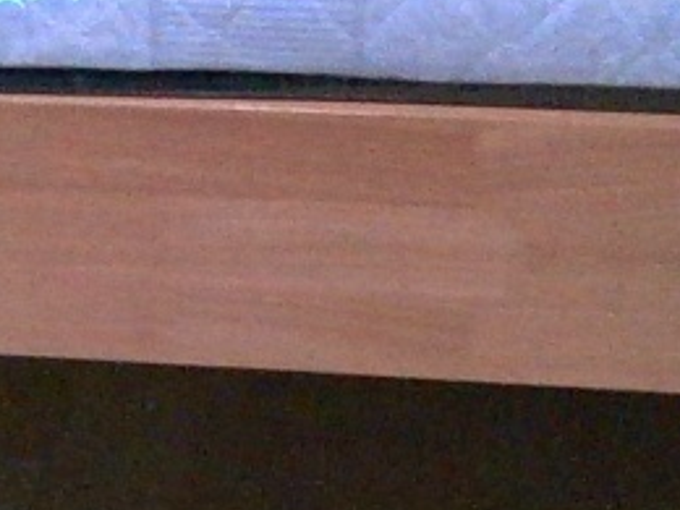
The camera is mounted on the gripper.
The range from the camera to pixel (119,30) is 22 inches.
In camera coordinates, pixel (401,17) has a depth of 22 inches.
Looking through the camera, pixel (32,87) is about 22 inches away.
